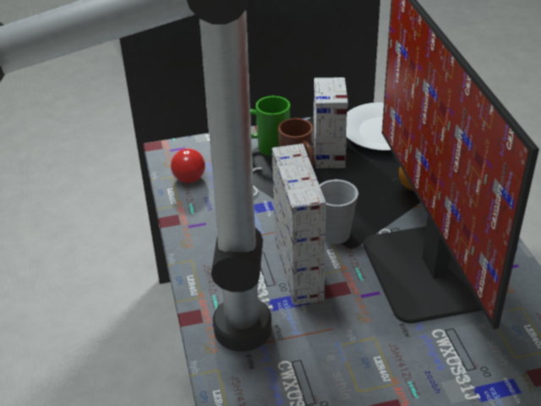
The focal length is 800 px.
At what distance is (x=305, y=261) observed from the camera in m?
1.30

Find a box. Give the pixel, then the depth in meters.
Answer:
(299,223), 1.250 meters

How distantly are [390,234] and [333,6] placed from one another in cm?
77.5

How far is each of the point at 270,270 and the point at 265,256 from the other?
3.7 centimetres

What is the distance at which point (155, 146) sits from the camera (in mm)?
1741

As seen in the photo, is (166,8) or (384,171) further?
(384,171)

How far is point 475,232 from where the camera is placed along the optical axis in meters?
1.15

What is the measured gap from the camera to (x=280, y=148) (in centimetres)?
134.8

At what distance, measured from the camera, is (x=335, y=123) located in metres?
1.59

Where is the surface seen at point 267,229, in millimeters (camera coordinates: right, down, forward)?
(-6, 51, 1519)

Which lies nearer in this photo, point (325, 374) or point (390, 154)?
point (325, 374)

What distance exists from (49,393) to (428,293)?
123.0cm

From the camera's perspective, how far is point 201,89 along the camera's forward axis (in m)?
2.08

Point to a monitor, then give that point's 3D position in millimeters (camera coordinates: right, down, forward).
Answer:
(450,178), at (273, -38, 1213)

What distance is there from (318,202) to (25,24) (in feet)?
1.66

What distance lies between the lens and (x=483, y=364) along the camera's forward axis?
1.26m

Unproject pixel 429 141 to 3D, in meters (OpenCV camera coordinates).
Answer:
(0.254, -0.098, 1.275)

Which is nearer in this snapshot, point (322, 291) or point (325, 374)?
point (325, 374)

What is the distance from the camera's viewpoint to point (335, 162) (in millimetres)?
1654
